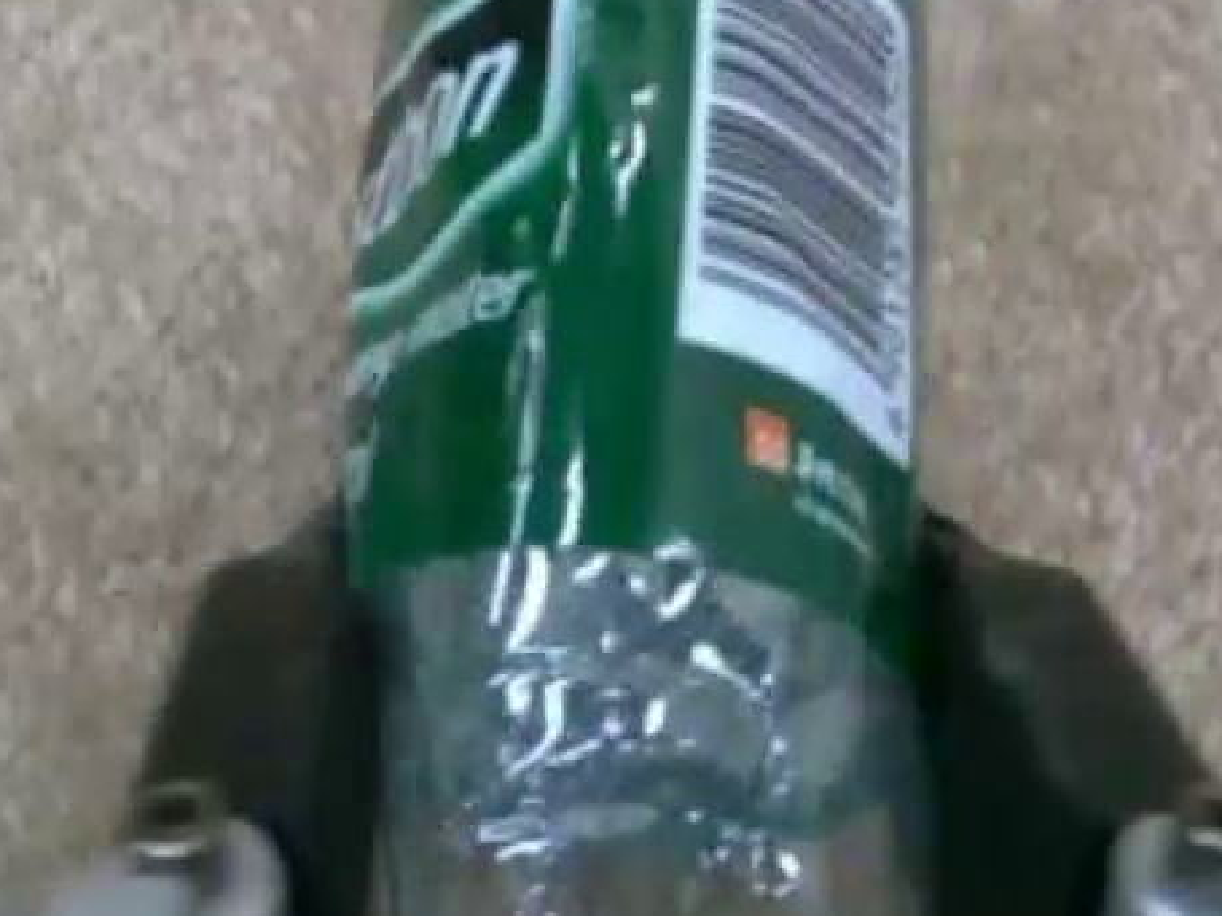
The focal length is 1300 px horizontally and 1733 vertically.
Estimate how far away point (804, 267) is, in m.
0.104
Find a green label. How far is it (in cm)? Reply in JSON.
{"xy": [640, 186], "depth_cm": 10.2}
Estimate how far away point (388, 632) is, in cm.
10.4
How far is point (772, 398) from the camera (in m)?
0.100
